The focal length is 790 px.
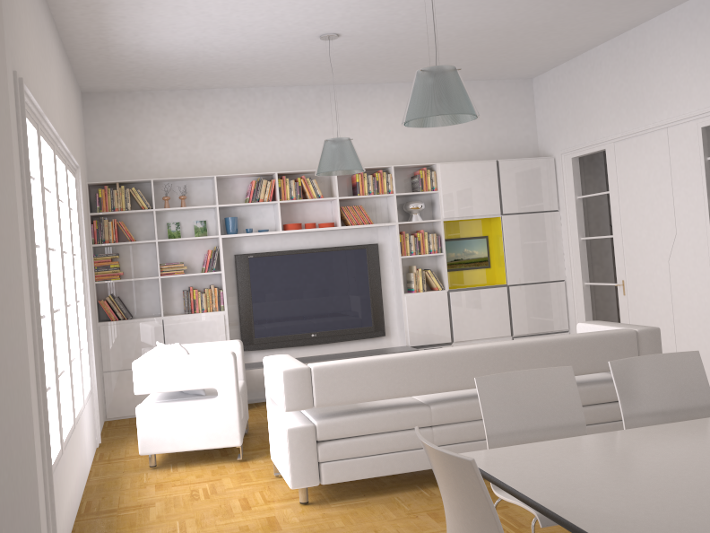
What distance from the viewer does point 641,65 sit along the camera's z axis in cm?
776

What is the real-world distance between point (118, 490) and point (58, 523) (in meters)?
1.37

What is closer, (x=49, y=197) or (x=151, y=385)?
(x=49, y=197)

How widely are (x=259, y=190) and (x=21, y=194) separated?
5.02 m

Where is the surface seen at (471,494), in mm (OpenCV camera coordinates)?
(327, 645, 2279)

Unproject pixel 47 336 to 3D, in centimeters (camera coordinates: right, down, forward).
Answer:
(-178, 40, 454)

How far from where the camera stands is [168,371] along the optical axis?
601 cm

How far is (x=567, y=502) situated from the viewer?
2403 millimetres

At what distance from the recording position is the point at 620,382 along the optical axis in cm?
368

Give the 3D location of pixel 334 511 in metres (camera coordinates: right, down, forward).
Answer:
(-0.12, 1.45, 4.75)

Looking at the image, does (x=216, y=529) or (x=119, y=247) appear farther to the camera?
(x=119, y=247)

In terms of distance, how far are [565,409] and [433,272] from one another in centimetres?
564

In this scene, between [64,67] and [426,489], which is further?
[64,67]

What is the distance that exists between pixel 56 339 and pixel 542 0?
4.68 metres

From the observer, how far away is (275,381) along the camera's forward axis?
506 centimetres

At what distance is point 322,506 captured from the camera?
4869 mm

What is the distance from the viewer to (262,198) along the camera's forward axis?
868 centimetres

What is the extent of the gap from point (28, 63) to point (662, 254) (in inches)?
234

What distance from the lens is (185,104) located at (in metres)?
8.79

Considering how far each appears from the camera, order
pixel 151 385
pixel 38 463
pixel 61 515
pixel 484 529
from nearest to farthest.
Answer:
pixel 484 529 → pixel 38 463 → pixel 61 515 → pixel 151 385

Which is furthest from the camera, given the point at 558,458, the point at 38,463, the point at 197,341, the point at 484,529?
the point at 197,341

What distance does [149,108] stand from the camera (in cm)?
869

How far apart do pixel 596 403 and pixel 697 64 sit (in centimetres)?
343
